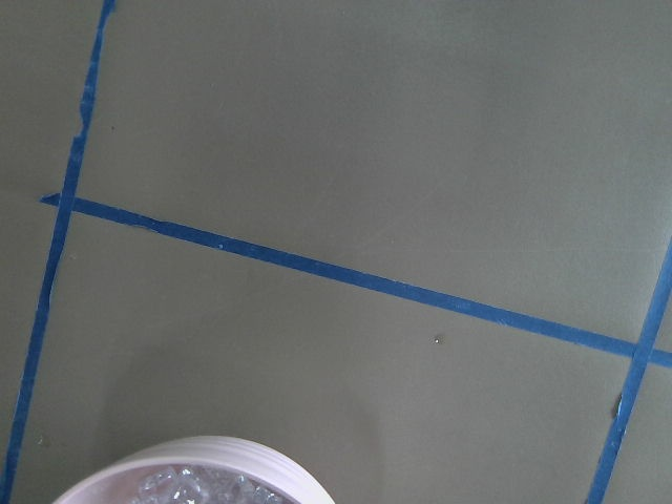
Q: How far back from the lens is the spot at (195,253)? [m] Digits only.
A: 0.332
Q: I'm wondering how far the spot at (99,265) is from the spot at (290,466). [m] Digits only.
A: 0.189
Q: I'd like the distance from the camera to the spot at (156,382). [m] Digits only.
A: 0.340
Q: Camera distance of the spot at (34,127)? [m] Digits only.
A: 0.334
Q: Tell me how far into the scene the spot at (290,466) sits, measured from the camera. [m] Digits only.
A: 0.277
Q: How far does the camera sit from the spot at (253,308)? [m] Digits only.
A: 0.332
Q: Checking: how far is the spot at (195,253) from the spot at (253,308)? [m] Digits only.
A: 0.054
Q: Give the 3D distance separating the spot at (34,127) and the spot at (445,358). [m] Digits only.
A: 0.323
